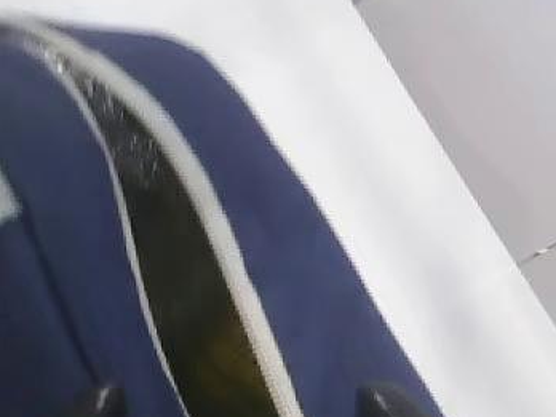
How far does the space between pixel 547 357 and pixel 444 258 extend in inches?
5.41

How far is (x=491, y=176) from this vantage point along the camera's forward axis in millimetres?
870

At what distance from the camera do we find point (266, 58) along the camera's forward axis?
2.240ft

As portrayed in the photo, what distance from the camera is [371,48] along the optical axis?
822mm

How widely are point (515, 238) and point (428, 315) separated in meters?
0.252

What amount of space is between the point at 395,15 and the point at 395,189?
0.293 meters

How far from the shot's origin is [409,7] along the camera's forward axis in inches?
35.93

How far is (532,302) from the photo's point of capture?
30.54 inches

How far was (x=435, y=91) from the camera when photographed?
35.47 inches

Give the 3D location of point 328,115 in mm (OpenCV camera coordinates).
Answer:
(44, -82, 704)

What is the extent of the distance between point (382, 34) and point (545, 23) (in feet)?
0.621

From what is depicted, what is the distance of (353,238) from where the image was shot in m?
0.635

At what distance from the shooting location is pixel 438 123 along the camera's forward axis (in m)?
0.904

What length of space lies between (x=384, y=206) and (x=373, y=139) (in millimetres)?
76

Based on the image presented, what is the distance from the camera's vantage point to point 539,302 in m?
0.784

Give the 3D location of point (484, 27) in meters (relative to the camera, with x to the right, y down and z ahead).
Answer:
(0.218, -0.190, 0.859)

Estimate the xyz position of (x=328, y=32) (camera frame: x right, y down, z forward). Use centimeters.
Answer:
(4.8, -17.1, 77.9)
